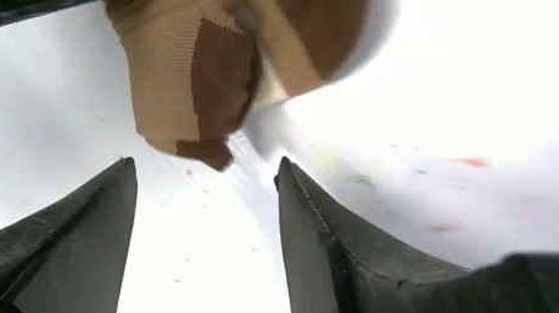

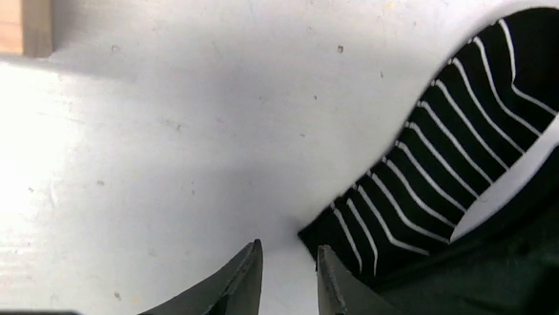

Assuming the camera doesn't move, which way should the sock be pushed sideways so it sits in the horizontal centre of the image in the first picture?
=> right
